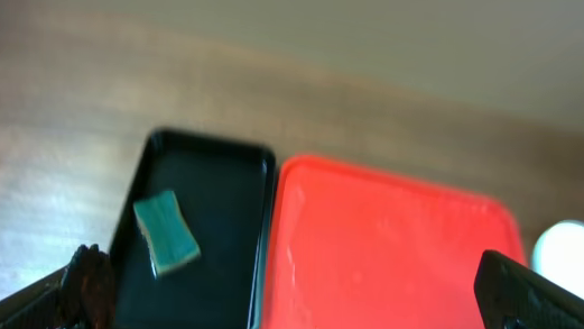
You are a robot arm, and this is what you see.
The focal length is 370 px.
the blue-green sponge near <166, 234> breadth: 5.1 centimetres
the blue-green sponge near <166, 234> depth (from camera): 45.0 centimetres
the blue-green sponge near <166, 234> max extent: 9.7 centimetres
